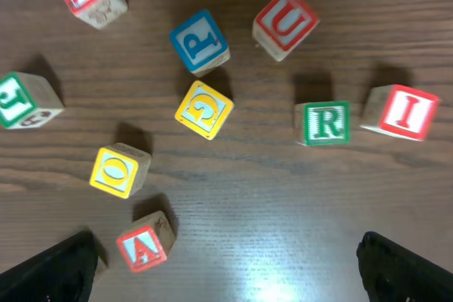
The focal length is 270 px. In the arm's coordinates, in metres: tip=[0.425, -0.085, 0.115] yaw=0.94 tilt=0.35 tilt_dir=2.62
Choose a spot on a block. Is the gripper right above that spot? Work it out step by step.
Block: at (145, 244)
Going straight down, the gripper lands at: (229, 177)
Error right in the image ≈ -0.060 m
Error up in the image ≈ -0.045 m
Image right, in the arm's axes = (cos(yaw), sin(yaw)) = (cos(0.94), sin(0.94)) = (0.590, 0.808)
Image up, in the arm's axes = (-sin(yaw), cos(yaw)) = (-0.808, 0.590)
Move = error right × image right + error up × image up = -0.060 × (0.590, 0.808) + (-0.045) × (-0.808, 0.590) = (0.001, -0.075) m
New position = tip + move = (0.425, -0.085) + (0.001, -0.075) = (0.426, -0.160) m
Length of the move = √(0.001² + (-0.075)²) = 0.075 m
Lined up (within 0.02 m)? 0.075 ≥ 0.02, so no
